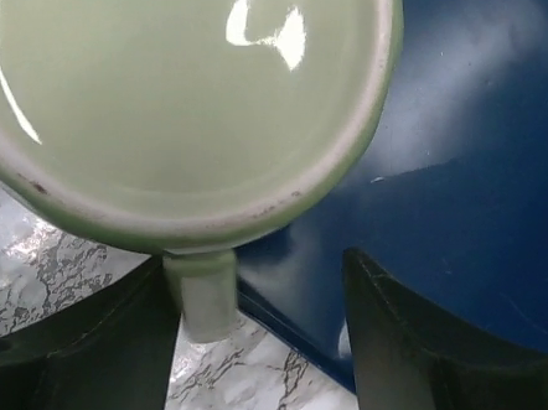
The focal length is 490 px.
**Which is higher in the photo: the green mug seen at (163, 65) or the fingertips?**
The green mug seen at (163, 65) is higher in the photo.

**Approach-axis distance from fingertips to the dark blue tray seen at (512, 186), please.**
Around 0.050 metres forward.

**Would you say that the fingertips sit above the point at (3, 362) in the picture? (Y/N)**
Y.

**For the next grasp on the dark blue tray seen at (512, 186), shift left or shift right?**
right

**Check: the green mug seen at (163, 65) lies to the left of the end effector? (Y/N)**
Y

